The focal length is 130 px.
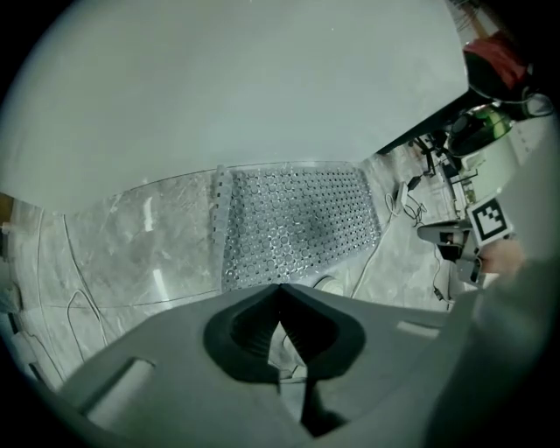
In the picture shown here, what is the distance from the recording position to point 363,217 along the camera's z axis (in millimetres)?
500

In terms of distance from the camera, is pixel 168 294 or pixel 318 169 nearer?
pixel 168 294

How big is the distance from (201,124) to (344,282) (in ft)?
1.975

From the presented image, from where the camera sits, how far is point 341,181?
1.632 ft

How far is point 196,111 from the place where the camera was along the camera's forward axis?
0.167 metres

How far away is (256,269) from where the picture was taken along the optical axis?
343 mm

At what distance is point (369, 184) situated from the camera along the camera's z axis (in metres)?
0.568

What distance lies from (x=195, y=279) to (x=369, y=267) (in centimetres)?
62.2

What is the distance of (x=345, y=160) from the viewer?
52.6cm

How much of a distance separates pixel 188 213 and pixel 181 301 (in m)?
0.242

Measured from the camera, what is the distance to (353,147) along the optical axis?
0.423m

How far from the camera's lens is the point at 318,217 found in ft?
1.408

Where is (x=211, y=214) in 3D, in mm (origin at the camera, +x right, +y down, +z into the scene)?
(-192, -19, 339)

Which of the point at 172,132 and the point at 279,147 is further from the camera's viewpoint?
the point at 279,147

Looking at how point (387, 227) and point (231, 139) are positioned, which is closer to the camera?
point (231, 139)

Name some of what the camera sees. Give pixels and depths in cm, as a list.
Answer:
- mat (297,223): 40.3 cm

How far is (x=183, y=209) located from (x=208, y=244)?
12.3 cm

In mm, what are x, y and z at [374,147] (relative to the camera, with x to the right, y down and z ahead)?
(393, -314, 446)
